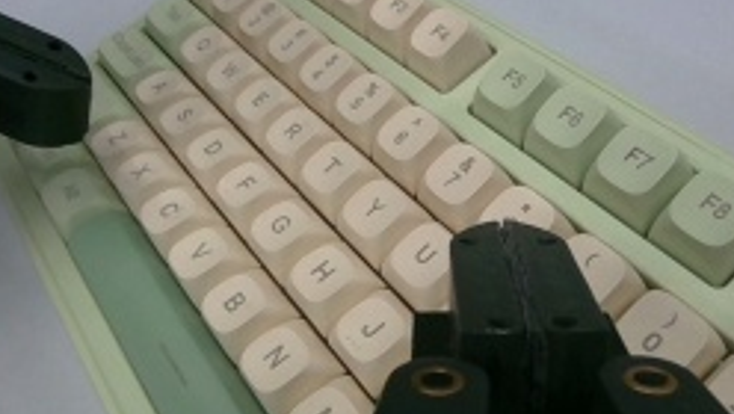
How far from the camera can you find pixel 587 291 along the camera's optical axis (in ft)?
0.259

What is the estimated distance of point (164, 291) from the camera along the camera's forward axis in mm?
160

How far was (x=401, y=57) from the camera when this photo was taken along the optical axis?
0.183 meters

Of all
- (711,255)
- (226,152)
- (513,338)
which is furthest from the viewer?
(226,152)

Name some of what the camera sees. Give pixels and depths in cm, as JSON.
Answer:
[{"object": "keyboard", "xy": [309, 113], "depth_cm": 17.7}]

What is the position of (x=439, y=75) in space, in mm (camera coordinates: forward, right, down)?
(171, 20, -35)

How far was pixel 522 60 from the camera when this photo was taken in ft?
0.511

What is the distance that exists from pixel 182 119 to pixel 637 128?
4.97 inches

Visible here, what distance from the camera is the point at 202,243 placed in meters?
0.163

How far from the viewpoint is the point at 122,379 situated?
153mm

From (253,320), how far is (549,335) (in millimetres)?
87

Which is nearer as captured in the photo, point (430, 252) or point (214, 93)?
point (430, 252)

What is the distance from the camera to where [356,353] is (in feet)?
0.431

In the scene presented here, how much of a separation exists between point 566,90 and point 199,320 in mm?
101

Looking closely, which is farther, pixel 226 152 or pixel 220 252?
pixel 226 152

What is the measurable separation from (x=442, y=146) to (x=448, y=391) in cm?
9.5

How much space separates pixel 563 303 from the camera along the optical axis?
0.251 feet

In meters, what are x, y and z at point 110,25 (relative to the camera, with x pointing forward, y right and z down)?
(0.297, -0.110, -0.079)
